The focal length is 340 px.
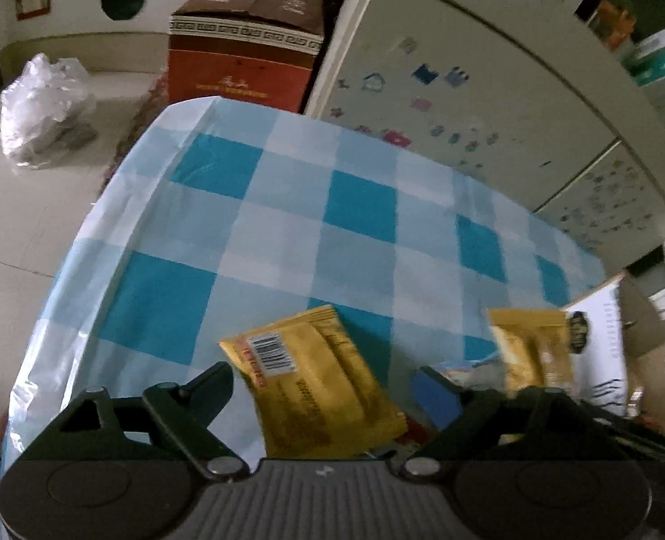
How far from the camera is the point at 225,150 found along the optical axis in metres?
0.228

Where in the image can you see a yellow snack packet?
[317, 383]

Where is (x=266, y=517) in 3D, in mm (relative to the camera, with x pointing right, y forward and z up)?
(-10, 42, -39)

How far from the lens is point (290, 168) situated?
0.238 meters

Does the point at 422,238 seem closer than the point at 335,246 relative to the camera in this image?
No

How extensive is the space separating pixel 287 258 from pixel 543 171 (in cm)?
27.6

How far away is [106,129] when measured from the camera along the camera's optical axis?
1.741 ft

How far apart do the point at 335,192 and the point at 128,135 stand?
514 millimetres

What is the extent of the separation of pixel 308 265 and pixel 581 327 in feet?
0.794

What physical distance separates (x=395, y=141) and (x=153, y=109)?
1.780ft

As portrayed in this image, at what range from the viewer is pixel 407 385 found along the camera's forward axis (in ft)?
0.614

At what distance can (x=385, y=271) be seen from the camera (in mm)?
221

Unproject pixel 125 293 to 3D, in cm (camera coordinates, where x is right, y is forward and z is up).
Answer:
(-11.5, 16.0, -1.1)

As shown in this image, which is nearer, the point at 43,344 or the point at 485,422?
the point at 485,422

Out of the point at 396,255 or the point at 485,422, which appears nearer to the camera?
the point at 485,422

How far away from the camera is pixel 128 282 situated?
16.3 centimetres

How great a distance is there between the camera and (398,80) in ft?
0.771

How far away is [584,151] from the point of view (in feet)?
0.819
